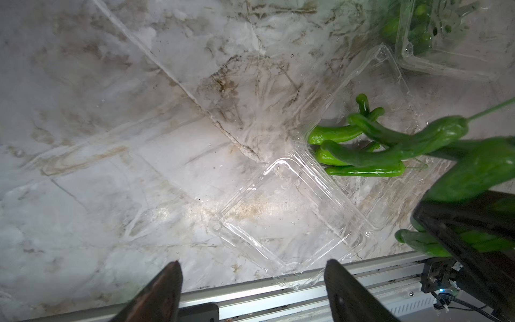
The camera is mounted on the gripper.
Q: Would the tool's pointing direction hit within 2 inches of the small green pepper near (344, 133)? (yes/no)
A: no
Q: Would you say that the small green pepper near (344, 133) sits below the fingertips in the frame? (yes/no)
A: no
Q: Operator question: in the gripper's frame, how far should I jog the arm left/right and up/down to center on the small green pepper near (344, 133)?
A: right 4.4 inches / up 0.8 inches
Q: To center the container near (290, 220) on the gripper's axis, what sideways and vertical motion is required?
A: right 2.0 inches / down 3.7 inches
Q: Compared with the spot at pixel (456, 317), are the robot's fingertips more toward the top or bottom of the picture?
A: top
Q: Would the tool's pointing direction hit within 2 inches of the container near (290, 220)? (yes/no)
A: no
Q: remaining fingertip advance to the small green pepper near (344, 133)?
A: 6.1 inches
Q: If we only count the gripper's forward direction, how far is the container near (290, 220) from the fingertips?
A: 5.3 inches
